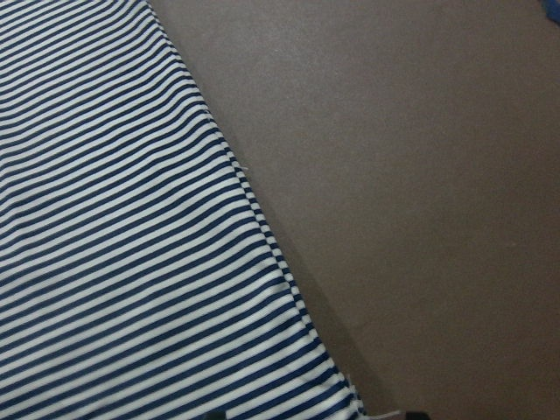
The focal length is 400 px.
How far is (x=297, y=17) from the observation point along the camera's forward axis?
0.229 meters

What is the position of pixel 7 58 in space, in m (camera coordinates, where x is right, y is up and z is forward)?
(-0.170, 0.094, 0.250)

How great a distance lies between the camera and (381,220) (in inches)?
7.41

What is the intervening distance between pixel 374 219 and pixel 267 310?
65 millimetres

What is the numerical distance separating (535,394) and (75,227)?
0.221 meters

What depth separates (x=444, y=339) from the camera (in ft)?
0.556

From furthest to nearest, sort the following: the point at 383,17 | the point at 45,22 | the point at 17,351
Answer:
the point at 45,22, the point at 383,17, the point at 17,351

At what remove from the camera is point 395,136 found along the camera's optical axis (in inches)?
7.85

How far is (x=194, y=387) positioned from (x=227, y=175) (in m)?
0.097

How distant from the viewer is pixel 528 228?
0.177 m

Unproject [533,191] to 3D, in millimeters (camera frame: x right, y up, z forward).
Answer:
(113, 8, 182)

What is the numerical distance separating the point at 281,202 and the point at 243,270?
3.8cm

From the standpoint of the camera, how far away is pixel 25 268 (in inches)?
8.05

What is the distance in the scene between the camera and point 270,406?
0.168m

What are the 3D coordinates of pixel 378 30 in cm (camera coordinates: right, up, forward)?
(5.3, 9.7, 21.9)

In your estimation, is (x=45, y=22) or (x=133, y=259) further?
(x=45, y=22)

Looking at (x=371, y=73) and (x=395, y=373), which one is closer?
(x=395, y=373)

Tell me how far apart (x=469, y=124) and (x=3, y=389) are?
0.253m

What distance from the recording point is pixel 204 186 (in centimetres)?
20.1

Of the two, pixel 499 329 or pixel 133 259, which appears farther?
pixel 133 259

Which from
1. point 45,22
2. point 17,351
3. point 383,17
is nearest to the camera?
point 17,351

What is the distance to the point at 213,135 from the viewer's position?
0.208m

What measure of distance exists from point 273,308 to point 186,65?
14.5cm
